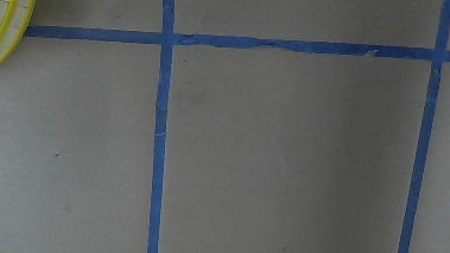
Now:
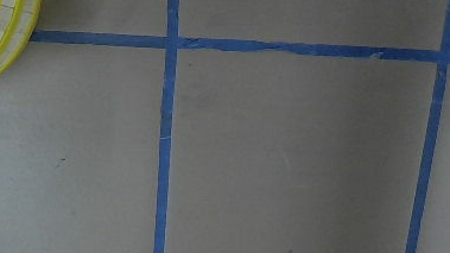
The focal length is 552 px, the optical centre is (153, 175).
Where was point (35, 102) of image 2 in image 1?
[29, 98]
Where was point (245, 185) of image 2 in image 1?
[239, 182]
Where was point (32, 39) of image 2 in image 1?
[27, 34]
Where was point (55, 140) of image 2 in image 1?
[49, 136]
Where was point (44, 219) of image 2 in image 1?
[38, 215]
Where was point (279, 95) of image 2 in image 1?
[274, 92]
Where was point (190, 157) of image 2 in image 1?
[185, 154]
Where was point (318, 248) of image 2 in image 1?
[312, 246]
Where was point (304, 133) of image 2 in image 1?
[299, 130]
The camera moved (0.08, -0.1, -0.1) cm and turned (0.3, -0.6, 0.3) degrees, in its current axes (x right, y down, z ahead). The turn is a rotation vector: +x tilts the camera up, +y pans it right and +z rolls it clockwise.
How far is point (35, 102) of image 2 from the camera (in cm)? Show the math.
Match in image 1: (29, 98)
Lens distortion: small
Corrected for the turn = (29, 98) rotated by (-0.3, 0.6, -0.3) degrees = (35, 102)
Shift in x = 35 - 35 = 0 px, too small to triangulate
Estimated depth: about 49.7 cm
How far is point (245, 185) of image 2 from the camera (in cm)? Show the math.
Match in image 1: (239, 182)
Lens distortion: small
Corrected for the turn = (239, 182) rotated by (-0.3, 0.6, -0.3) degrees = (245, 184)
Shift in y = 184 - 185 = -1 px, too small to triangulate
Estimated depth: about 50.9 cm
